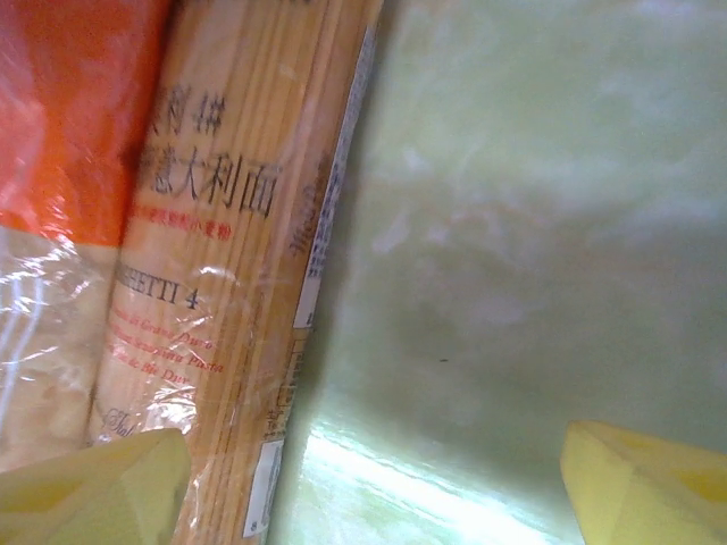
Prompt: depth of the point at (326, 142)
In mm, please. Roughly is fine.
Response: 124 mm

Prompt: Roughly how far is the point at (326, 142) from the point at (343, 223) in the actual scene in mm? Roughly is fine.
Response: 28 mm

Prompt: Give the depth of the point at (199, 488) relative to the camera. In mm, please. Roughly is fine.
Response: 121 mm

Prompt: What depth would a depth sensor at the camera report for the point at (629, 372) in mm? Roughly is fine.
Response: 111 mm

